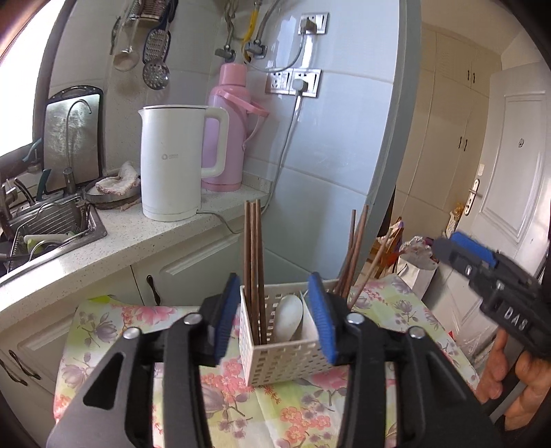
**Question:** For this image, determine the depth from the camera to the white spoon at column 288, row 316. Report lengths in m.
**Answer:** 0.240m.

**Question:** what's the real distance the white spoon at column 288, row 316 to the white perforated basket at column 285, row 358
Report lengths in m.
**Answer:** 0.053m.

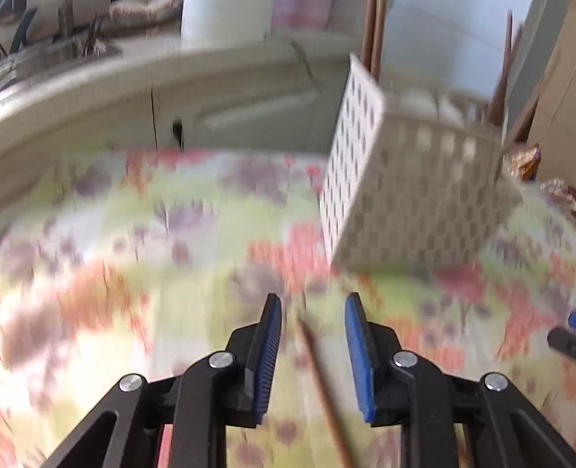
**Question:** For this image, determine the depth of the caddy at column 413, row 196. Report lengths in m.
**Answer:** 0.182m.

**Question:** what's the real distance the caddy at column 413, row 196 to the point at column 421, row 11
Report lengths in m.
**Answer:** 0.499m.

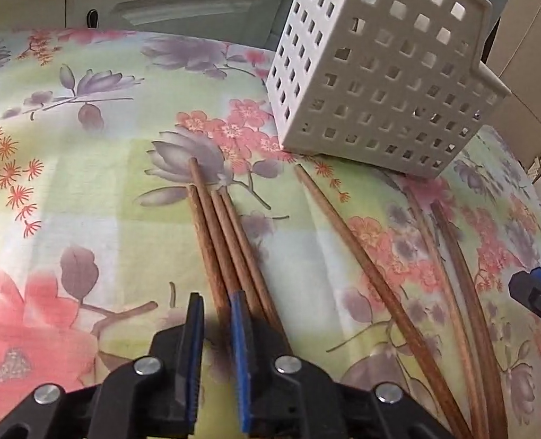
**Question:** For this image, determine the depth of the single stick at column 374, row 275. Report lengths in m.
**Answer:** 0.172m.

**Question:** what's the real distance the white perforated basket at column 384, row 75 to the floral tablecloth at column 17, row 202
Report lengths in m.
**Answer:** 0.205m.

